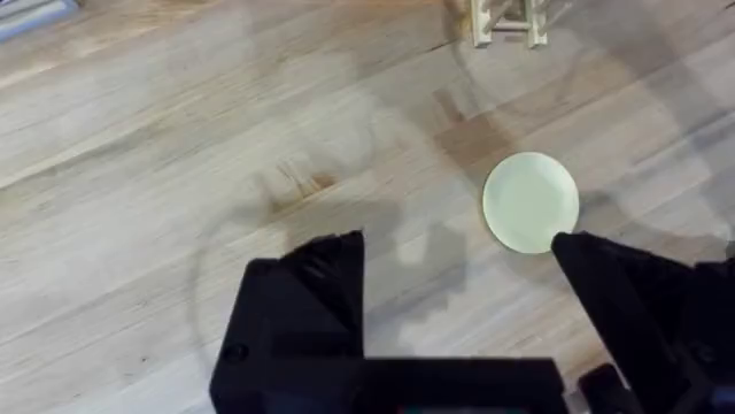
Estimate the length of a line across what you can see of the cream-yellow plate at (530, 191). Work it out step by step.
True size ≈ 11.4 cm
Opposite edges: (493, 233), (567, 170)
Size in the image = √((567 - 493)² + (233 - 170)²) = 97 px
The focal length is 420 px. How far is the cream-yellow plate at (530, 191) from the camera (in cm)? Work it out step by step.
Distance = focal length × true size / size in the image = 420 × 11.4 / 97 = 49.4 cm
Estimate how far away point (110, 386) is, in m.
0.41
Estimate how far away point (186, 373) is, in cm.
42.0
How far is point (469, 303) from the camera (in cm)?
46.3
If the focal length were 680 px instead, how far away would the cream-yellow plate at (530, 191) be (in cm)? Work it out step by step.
Distance = focal length × true size / size in the image = 680 × 11.4 / 97 = 79.9 cm
